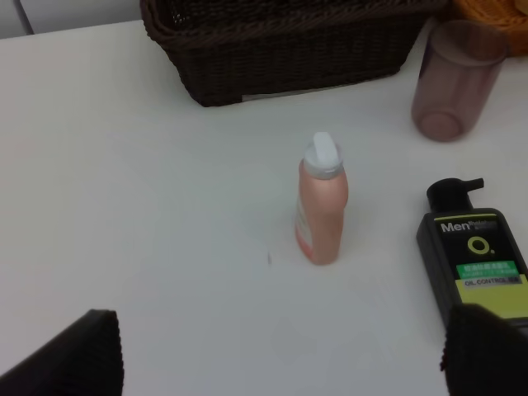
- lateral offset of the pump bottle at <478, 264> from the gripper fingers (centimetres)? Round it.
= 15 to the right
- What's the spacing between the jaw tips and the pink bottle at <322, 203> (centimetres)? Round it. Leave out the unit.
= 23
